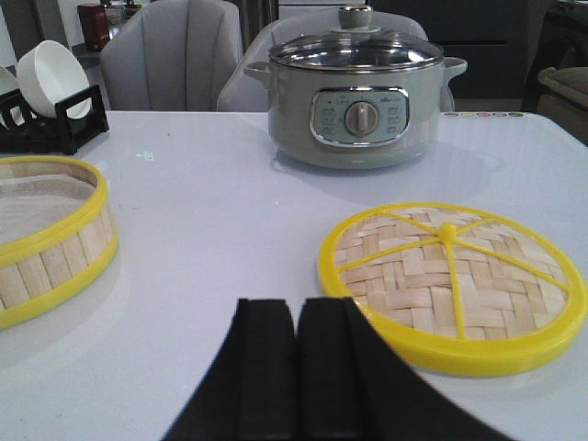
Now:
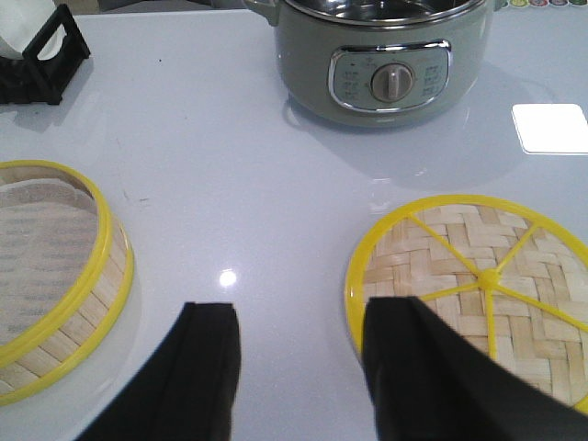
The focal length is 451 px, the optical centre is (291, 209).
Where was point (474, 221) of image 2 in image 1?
[435, 213]
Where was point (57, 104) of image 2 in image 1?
[71, 154]
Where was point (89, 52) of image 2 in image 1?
[108, 128]
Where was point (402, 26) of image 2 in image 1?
[368, 71]
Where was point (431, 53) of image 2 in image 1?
[392, 95]
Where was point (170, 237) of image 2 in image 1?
[156, 231]
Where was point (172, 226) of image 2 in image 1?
[159, 225]
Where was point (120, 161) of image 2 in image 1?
[120, 187]
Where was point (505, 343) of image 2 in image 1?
[467, 278]
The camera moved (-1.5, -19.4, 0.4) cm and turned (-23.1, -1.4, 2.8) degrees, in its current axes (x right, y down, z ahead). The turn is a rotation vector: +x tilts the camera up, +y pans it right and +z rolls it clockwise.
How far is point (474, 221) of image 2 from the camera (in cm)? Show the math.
Same point in image 1: (435, 213)
Lens distortion: small
Without the rotation = (435, 213) rotated by (23.1, 1.4, -2.8) degrees = (456, 12)
Shift in y = 12 - 221 = -209 px
Pixels from centre = 12 - 209 = -197 px
Depth = (focal length * move down - pixels from centre * move ahead) / shift = (451 * (-19.4) - (-197) * 0.4) / (-209) = (-8749.4 - (-78.8)) / (-209) = -8670.6 / (-209) = 41.5 cm
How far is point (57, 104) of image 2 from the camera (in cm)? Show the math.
Same point in image 1: (71, 154)
Lens distortion: small
Without the rotation = (71, 154) rotated by (23.1, 1.4, -2.8) degrees = (48, -37)
Shift in y = -37 - 104 = -141 px
Pixels from centre = -37 - 209 = -246 px
Depth = (focal length * move down - pixels from centre * move ahead) / shift = (451 * (-19.4) - (-246) * 0.4) / (-141) = (-8749.4 - (-98.4)) / (-141) = -8651 / (-141) = 61.4 cm
